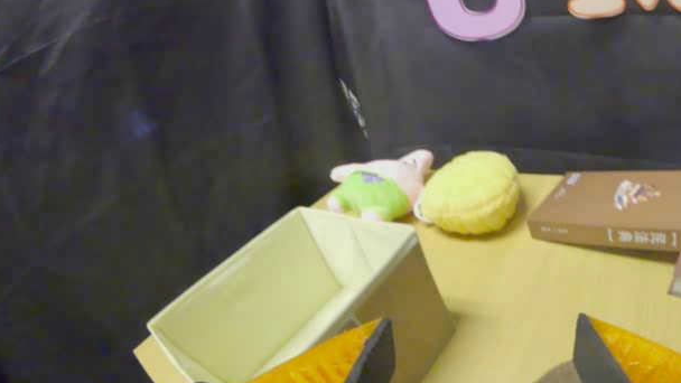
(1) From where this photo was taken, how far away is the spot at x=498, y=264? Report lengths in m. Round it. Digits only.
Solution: 0.48
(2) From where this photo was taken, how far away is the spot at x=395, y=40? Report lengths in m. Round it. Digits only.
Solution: 0.99
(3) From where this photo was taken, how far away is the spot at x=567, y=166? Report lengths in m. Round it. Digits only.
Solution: 0.79
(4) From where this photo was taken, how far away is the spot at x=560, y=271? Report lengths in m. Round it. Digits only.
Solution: 0.41
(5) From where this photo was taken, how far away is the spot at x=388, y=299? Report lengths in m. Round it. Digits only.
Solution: 0.31
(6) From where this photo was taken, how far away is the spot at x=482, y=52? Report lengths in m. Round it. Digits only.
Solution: 0.81
